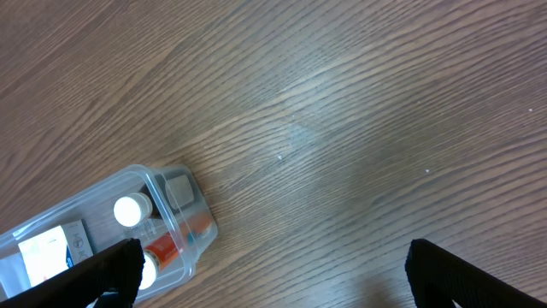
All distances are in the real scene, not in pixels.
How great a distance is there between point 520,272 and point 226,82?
15.81 inches

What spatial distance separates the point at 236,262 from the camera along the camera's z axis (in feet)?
1.235

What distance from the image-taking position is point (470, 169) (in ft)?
0.994

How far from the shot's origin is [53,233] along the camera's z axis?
1.283 ft

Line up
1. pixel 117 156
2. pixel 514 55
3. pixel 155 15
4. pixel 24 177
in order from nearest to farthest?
pixel 514 55 → pixel 155 15 → pixel 117 156 → pixel 24 177

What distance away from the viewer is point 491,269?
1.010ft

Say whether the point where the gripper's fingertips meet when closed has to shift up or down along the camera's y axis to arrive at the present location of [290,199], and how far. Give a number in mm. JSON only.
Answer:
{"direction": "down", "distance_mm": 24}

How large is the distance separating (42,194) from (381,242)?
1.682 ft

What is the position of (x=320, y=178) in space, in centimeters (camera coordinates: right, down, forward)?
(6.1, 3.1, 34.0)

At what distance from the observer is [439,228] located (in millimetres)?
316

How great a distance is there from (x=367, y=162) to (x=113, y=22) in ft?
1.276

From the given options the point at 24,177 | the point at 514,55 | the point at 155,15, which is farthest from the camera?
the point at 24,177

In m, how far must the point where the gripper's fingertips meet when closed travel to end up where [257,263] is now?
0.298

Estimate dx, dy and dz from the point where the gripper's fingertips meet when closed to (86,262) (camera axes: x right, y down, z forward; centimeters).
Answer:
(-4.9, -0.6, -2.2)

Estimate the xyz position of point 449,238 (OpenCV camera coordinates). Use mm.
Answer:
(204, 97, 314)

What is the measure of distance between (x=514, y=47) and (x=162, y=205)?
39.5 cm

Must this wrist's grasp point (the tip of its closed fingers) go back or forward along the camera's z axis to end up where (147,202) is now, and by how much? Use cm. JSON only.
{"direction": "forward", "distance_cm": 18.3}

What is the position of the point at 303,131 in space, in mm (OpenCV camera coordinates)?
(40, -26, 339)

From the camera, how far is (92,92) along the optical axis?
0.402 m

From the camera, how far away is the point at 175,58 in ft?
1.206

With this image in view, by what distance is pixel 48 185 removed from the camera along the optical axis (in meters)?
0.436

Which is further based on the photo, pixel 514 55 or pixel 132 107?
pixel 132 107

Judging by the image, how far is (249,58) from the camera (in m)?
0.346

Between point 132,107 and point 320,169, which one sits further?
point 132,107

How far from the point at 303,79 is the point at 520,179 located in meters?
0.258

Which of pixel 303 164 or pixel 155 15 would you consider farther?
pixel 155 15

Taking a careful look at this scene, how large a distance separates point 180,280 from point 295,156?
0.186m
